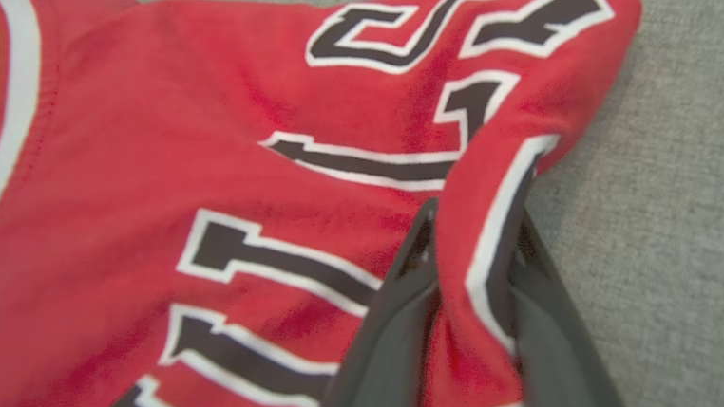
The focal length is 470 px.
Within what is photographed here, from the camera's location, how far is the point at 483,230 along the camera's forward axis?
0.073 metres

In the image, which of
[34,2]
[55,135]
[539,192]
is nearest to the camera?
[539,192]

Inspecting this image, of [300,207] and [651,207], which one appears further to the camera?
[300,207]

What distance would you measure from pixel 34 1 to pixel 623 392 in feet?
0.628

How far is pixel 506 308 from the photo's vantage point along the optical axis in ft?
0.231

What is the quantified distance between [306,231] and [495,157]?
4.5cm

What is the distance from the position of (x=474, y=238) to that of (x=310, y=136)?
0.056 m

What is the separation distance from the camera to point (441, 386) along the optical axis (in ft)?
0.227

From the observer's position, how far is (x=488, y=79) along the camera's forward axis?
8.8cm

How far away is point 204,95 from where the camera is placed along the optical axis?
128mm

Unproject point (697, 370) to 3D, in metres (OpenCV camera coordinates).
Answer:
(0.056, 0.029, 0.071)

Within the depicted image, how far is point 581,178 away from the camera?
0.091m

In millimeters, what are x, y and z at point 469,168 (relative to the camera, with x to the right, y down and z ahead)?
(19, -6, 80)

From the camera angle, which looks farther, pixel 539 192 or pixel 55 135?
pixel 55 135

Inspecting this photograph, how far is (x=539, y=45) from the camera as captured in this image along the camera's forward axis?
8.5 cm

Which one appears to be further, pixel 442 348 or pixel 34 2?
pixel 34 2

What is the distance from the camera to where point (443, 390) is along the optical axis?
0.069m

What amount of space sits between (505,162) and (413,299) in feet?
0.089

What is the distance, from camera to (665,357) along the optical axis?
74 mm

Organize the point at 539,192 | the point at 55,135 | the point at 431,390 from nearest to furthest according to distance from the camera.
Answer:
the point at 431,390, the point at 539,192, the point at 55,135

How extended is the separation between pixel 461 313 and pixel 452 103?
4.5 cm

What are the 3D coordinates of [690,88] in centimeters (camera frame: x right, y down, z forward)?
(6.9, -2.4, 8.7)

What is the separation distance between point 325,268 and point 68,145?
3.09 inches
